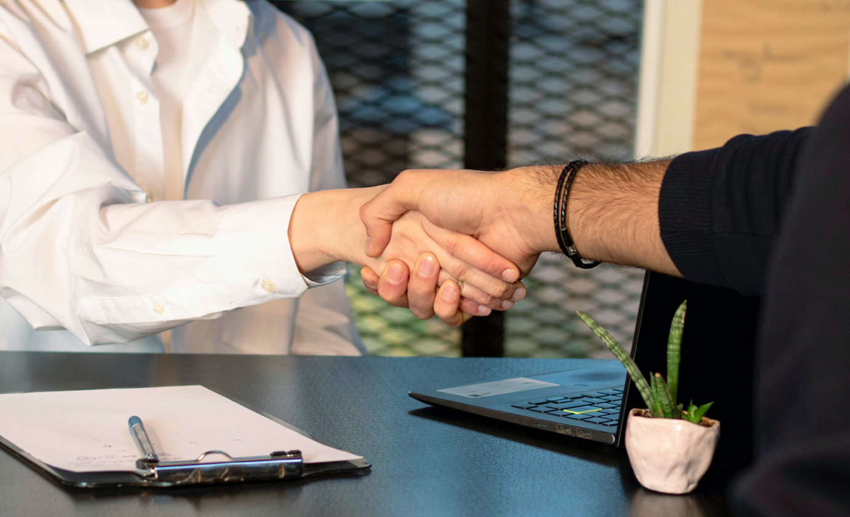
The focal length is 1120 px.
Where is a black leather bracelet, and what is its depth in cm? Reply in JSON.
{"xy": [563, 215], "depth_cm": 88.6}
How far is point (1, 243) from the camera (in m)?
0.975
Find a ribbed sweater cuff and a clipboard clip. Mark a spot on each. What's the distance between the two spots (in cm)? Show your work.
Ribbed sweater cuff: pixel (690, 216), depth ≈ 72.4 cm
Clipboard clip: pixel (224, 468), depth ≈ 63.5 cm
Difference in the image plane ≈ 32.0 cm
Depth difference = 72.4 − 63.5 = 8.9 cm
Total distance = √(difference in the image plane² + depth difference²) = √(32.0² + 8.9²) = 33.2 cm
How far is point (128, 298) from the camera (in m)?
0.979
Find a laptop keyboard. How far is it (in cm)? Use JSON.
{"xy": [580, 407], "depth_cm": 79.6}
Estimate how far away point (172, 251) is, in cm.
96.3
